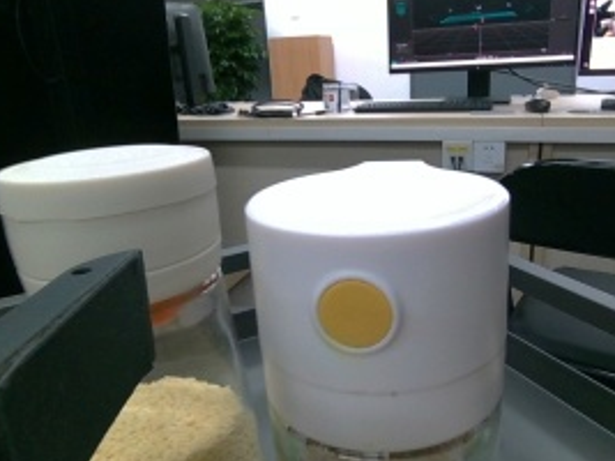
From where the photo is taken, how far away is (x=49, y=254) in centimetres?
14.1

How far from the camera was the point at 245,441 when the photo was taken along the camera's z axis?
0.178 meters

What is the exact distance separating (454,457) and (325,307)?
0.049 metres

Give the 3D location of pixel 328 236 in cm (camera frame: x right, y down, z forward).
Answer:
(0.4, 0.1, 9.9)

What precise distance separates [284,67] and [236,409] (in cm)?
445.3

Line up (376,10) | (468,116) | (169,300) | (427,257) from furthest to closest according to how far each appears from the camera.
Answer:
(376,10) → (468,116) → (169,300) → (427,257)

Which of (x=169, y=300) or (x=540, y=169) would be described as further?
(x=540, y=169)

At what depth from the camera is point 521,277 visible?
10.50 inches

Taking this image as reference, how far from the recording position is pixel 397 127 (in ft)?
4.878

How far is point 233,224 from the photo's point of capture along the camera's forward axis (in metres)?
1.769

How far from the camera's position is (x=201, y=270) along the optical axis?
0.525 feet

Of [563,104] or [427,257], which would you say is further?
[563,104]

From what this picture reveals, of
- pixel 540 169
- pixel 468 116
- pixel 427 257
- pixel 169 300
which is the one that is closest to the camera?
pixel 427 257

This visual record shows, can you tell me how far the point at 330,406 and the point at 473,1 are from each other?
178.7cm

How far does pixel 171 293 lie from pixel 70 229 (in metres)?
0.033

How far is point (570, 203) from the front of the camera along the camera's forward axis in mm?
783

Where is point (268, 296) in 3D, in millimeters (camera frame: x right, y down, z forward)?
(-9, 15, 114)

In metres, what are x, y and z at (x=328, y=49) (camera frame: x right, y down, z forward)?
(0.182, -1.521, 4.225)

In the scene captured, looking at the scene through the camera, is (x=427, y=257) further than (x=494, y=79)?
No

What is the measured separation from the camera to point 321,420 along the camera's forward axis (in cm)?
11.2

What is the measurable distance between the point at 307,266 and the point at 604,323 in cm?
19.2

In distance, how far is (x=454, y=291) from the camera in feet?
0.336

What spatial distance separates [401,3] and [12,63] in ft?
3.960
